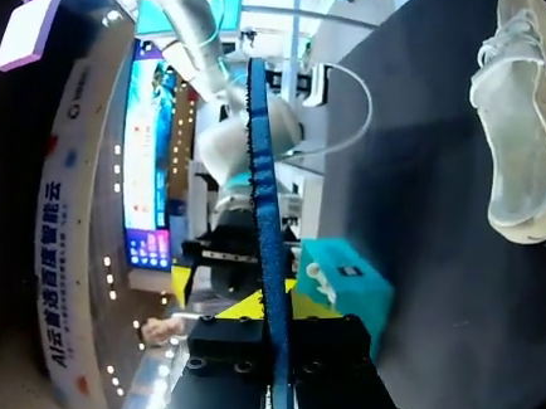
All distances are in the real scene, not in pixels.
Going straight from the point at 121,263 to the point at 349,140 covers 7.22 m.
Of the point at 330,185 and the point at 160,251, the one sitting further away is the point at 160,251.
Measured from the camera, the closer of the point at 454,218 and the point at 77,303 is the point at 454,218.
